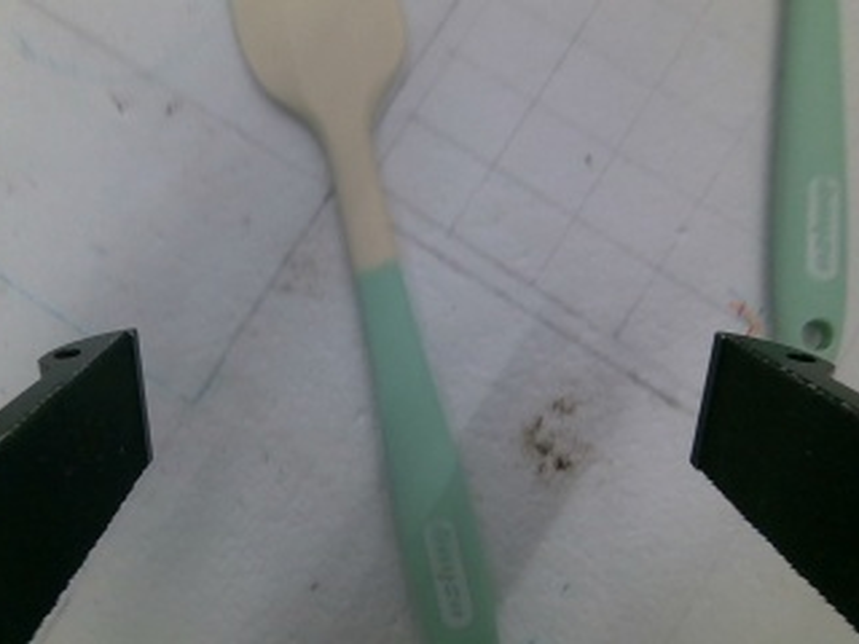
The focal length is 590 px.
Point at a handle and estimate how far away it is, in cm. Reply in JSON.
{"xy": [806, 199], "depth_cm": 13.5}
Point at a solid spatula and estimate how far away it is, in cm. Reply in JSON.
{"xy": [326, 46], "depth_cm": 14.9}
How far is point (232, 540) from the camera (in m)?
0.142
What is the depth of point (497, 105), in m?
0.146
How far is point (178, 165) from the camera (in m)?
0.148
